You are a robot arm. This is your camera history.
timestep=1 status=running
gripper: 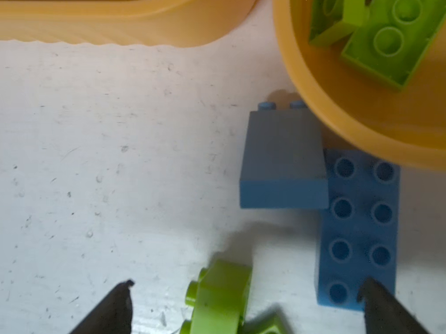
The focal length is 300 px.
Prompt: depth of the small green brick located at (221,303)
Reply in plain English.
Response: 123 mm or so.

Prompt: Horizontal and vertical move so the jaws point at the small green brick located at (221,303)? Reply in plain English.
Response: 10 mm to the left and 29 mm down to line up with the small green brick located at (221,303).

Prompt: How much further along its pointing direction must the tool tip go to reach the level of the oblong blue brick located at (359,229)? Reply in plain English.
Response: About 32 mm.

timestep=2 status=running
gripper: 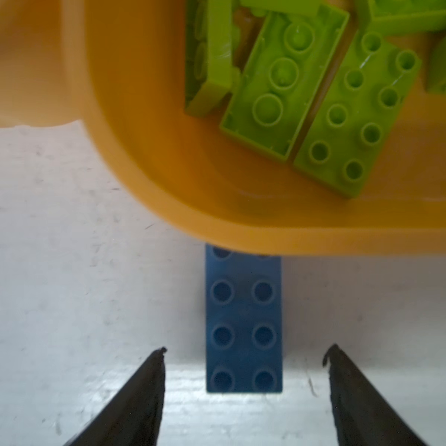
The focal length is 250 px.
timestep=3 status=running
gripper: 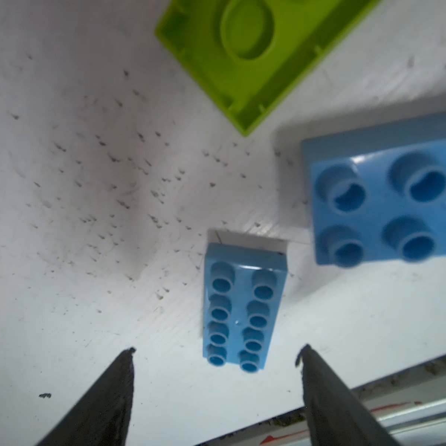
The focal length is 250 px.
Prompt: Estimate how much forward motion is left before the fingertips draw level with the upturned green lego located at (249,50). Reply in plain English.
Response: I'd say 10 mm.

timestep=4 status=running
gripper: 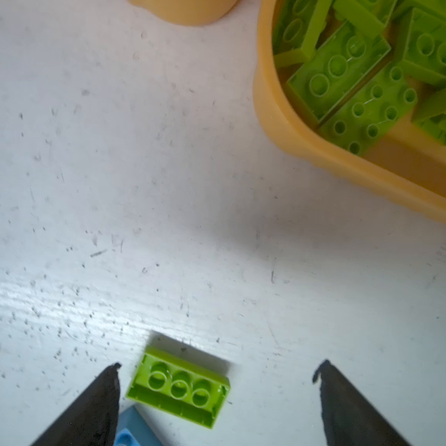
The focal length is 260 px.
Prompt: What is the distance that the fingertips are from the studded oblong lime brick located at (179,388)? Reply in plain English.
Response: 106 mm in a straight line.

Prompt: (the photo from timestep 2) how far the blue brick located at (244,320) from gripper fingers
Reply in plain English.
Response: 14 mm away.

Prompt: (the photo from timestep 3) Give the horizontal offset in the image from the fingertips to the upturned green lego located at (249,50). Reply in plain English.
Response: 8 mm to the right or so.

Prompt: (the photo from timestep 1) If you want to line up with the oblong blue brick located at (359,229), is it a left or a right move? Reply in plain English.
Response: Should be right.

